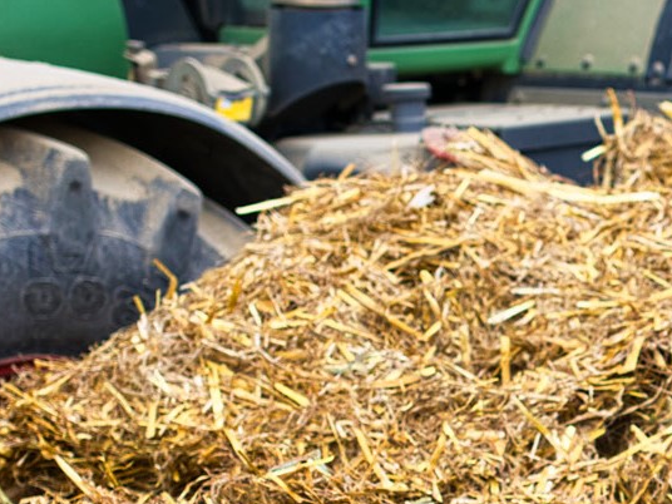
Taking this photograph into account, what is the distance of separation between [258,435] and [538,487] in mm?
428

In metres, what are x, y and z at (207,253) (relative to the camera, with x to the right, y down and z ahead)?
(-0.24, 0.00, 4.43)

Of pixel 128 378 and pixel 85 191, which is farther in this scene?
pixel 85 191

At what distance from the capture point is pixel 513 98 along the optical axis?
5.64 m

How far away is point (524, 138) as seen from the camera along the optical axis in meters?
5.23

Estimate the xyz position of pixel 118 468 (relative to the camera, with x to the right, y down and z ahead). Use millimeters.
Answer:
(-319, 324, 3474)

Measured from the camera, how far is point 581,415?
3.35 metres

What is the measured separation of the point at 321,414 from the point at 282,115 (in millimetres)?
1881

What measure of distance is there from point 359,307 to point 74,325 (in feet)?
2.58

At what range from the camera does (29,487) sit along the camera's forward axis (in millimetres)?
3655

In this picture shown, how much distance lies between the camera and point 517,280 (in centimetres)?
379

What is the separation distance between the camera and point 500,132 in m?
5.20

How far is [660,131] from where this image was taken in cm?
452

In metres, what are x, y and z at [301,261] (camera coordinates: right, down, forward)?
(-0.05, 0.02, 3.85)

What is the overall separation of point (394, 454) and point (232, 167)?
1505mm

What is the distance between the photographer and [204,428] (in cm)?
338

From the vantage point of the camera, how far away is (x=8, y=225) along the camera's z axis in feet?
13.7

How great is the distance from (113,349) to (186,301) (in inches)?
6.8

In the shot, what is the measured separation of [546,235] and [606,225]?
118 millimetres
